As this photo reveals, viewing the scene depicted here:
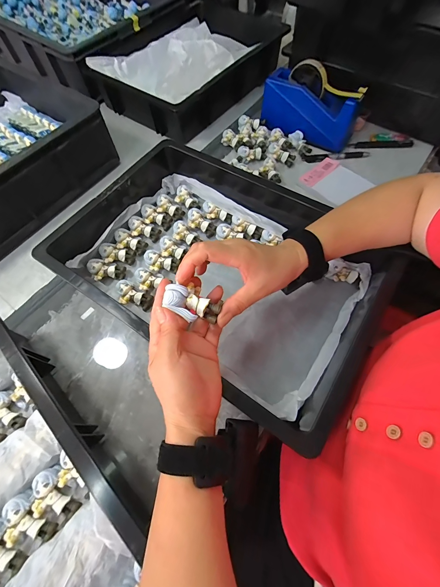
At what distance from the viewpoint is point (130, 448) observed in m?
0.333

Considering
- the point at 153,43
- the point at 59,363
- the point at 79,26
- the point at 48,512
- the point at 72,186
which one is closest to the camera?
the point at 48,512

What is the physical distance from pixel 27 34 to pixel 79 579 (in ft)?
3.256

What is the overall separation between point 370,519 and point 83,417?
334 mm

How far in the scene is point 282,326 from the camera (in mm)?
398

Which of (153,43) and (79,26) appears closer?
(153,43)

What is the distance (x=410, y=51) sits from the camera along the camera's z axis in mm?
412

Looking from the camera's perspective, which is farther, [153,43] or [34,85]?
[153,43]

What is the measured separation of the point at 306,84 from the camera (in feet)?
1.579

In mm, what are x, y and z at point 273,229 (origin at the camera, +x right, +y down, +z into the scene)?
(91, -108, 442)

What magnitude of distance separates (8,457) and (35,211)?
401 millimetres

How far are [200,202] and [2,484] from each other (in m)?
0.498

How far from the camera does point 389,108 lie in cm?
52.0

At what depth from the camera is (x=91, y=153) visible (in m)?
0.518

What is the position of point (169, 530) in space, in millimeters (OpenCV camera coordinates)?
(-36, 171, 188)

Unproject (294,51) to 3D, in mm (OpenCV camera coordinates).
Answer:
(150, -491, 528)

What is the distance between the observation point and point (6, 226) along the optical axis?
46.5 cm

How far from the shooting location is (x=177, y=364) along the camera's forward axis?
0.226 m

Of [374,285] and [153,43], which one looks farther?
[153,43]

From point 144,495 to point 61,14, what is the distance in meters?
1.149

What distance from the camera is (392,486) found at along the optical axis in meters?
0.197

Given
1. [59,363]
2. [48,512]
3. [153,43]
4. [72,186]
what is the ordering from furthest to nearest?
[153,43]
[72,186]
[59,363]
[48,512]

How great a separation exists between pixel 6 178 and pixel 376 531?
62.9 cm
